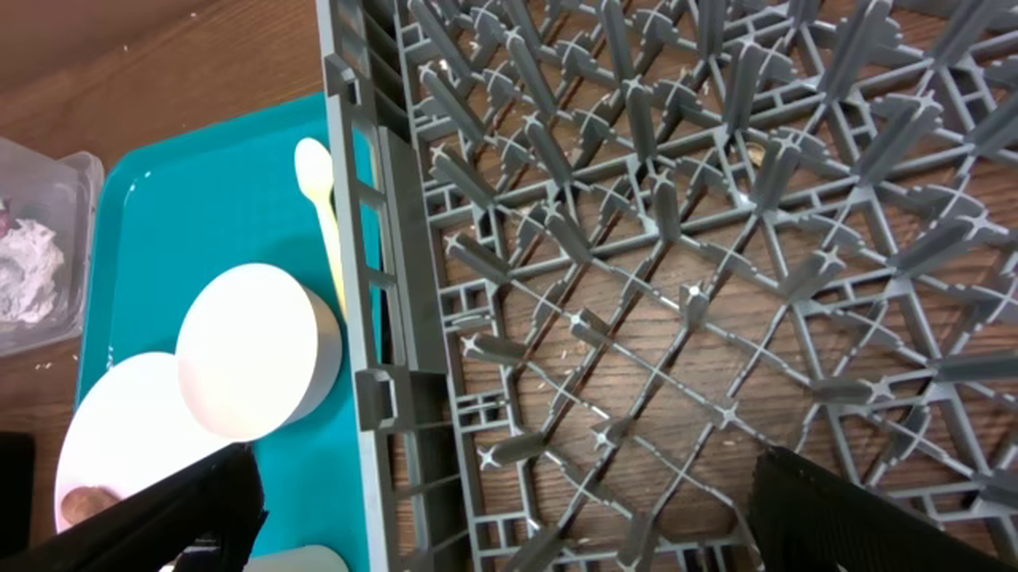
Prompt: Hey, how would you shift the white bowl at column 260, row 342 so it ends up where the yellow spoon at column 312, row 159 is? Use the camera's left/right, up/down and forward/back. (in centimetres)
Response: 3.5 cm right, 14.1 cm up, 1.3 cm forward

Prompt: For grasp planning: is the width of the white bowl at column 260, row 342 less than 20 cm?
Response: Yes

